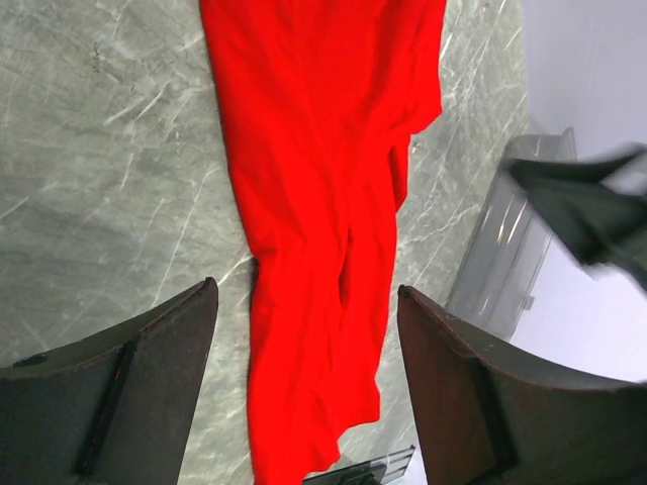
tcp to the red cloth @ (327,83) along the approach axis, how far
No need to be exact. Write numbers in words.
nineteen centimetres
Hey, is the hand aimed at the red cloth @ (327,83) to within about 0.9 centimetres? (Y/N)
N
